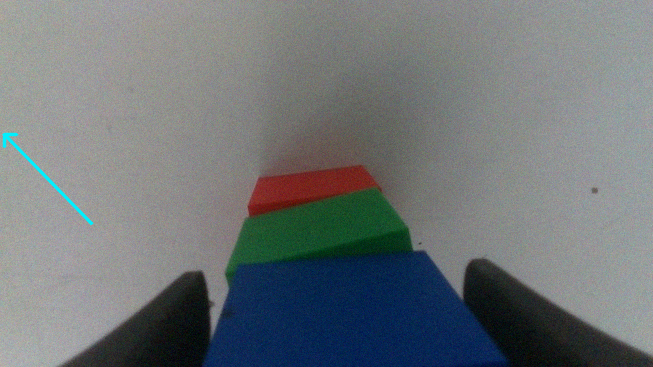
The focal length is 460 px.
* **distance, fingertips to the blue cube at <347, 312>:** 2.1 centimetres
